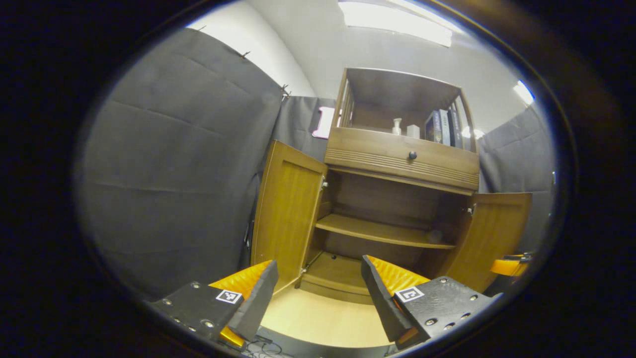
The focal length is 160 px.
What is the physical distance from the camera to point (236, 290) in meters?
0.084

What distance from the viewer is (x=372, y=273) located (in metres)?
0.118

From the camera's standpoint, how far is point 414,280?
0.294ft

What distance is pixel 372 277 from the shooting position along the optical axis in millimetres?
113

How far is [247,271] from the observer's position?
0.378 ft

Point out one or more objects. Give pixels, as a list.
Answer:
- wooden shoe cabinet [398,218]
- small bottle [396,127]
- dark knob [413,155]

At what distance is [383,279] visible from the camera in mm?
104

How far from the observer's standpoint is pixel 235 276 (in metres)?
0.103
